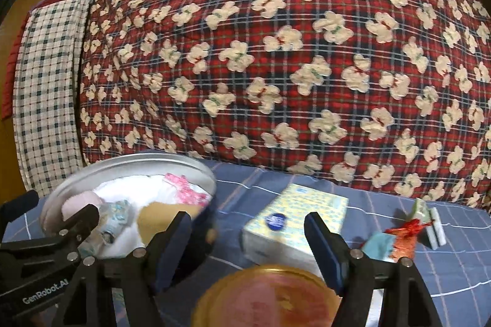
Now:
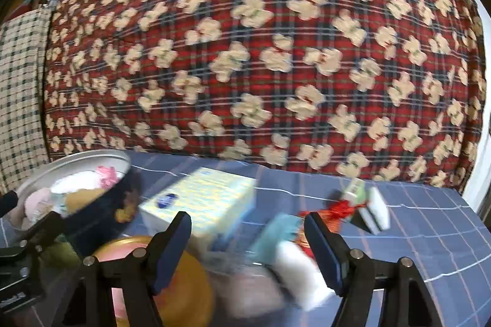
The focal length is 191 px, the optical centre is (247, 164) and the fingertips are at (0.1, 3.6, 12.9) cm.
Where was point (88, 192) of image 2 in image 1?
[167, 207]
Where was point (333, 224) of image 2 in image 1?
[410, 240]
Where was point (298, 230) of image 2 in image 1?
[392, 246]
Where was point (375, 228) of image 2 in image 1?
[435, 244]
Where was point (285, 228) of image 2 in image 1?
[386, 246]
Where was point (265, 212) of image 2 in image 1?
[346, 229]
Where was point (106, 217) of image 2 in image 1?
[200, 238]
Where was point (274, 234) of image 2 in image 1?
[375, 251]
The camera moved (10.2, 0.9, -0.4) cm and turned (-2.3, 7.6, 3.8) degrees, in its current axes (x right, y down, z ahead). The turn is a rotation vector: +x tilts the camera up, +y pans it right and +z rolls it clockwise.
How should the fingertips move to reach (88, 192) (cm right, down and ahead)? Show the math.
Same point in image 1: (167, 207)
Lens distortion: too large to triangulate
Depth ≈ 18.2 cm
Right of the camera ≈ -20.7 cm
Down from the camera ≈ 3.6 cm
From the fingertips = (right, down, depth) − fingertips = (-20.7, 3.6, 18.2) − (0.1, 3.6, 12.9) = (-20.8, 0.0, 5.3) cm
Is that point where the fingertips would close? no
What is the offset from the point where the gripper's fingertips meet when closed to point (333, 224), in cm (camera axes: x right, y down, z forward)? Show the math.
Same point in image 1: (410, 240)
Lens distortion: too large to triangulate
Depth ≈ 20.7 cm
Right of the camera ≈ 10.5 cm
Down from the camera ≈ 7.3 cm
From the fingertips = (right, down, depth) − fingertips = (10.5, 7.3, 20.7) − (0.1, 3.6, 12.9) = (10.4, 3.7, 7.8) cm
Is that point where the fingertips would close? no
